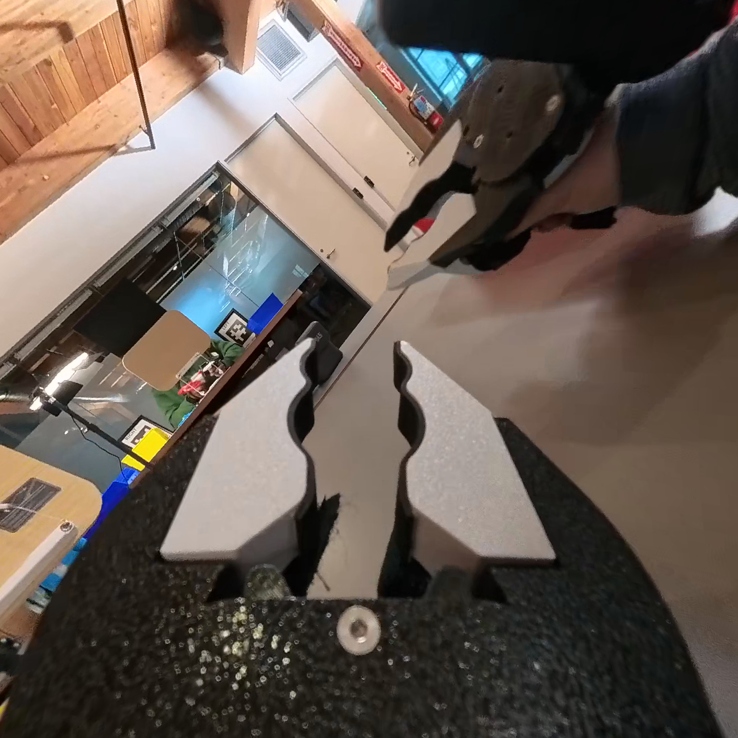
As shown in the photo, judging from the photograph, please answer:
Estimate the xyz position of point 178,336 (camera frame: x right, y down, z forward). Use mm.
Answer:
(-891, -148, 1638)

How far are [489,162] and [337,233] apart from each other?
181.66 inches

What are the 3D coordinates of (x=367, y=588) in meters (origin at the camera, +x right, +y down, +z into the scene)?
(-0.002, 0.128, 0.206)

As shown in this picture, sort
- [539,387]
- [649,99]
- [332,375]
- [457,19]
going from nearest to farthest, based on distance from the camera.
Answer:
[457,19] → [649,99] → [539,387] → [332,375]

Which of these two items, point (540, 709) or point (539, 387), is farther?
point (539, 387)

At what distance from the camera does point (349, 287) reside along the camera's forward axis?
445.8 centimetres

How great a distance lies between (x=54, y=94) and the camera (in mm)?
3017

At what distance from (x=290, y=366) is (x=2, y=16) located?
3.724 m

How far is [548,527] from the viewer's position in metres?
0.068

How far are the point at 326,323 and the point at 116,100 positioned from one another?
2.955 m

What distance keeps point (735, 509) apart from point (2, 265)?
4.573 meters

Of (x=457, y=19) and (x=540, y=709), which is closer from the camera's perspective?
(x=540, y=709)

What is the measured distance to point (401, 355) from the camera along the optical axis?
0.122 m

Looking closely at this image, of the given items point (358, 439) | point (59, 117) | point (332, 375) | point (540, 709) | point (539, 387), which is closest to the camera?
point (540, 709)

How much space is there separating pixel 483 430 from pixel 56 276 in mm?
4385

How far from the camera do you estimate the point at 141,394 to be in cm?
349.8

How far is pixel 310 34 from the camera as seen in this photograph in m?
4.454

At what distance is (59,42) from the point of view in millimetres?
2349

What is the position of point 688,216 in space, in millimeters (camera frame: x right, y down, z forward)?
(185, -88, 221)

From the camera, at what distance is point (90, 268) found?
3.358 meters

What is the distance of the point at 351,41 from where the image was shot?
3.180 metres

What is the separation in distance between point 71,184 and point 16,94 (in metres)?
0.691

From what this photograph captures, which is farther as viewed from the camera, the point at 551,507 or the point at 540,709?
the point at 551,507
